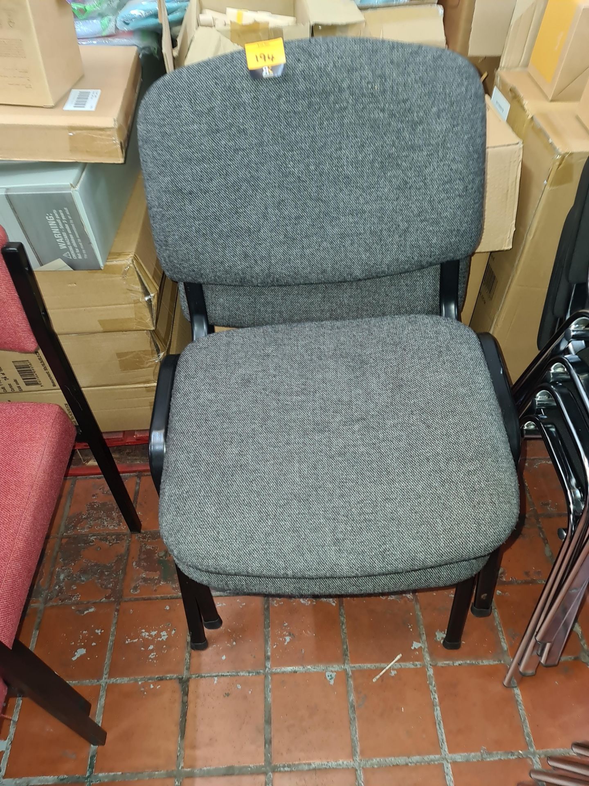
camera-to-chair backrest at x=315, y=167 distance (inches):
40
camera-to-cardboard box at x=111, y=283 distance (inches):
50
camera-to-black chair frame at x=463, y=590 distance (inches):
44
camera-to-chair seat cushion at x=335, y=457 distance (inches):
39
the chair backrest at x=315, y=167 width (real) (inches):
18
